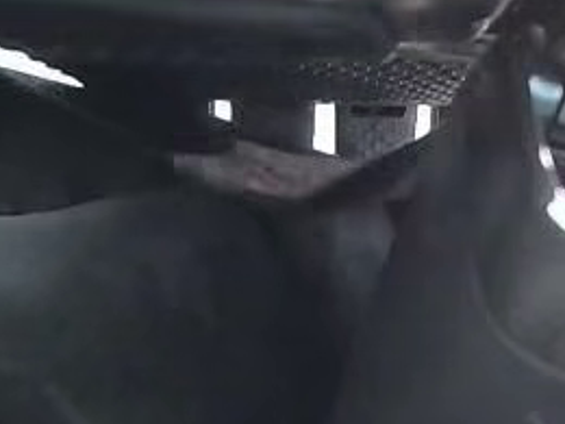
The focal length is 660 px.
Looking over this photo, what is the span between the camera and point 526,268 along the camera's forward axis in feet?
0.192

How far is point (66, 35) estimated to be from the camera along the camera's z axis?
0.242 ft

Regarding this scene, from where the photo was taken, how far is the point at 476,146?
2.59 inches

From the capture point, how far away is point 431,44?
2.96 inches

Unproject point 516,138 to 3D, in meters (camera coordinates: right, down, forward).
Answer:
(0.022, -0.007, 0.061)

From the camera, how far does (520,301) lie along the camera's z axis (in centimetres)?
6.0

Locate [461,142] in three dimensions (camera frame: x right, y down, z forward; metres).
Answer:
(0.019, -0.007, 0.069)

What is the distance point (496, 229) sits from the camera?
6.1 centimetres

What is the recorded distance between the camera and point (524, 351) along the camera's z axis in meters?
0.060

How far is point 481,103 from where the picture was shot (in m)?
0.067

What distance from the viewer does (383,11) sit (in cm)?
6.2
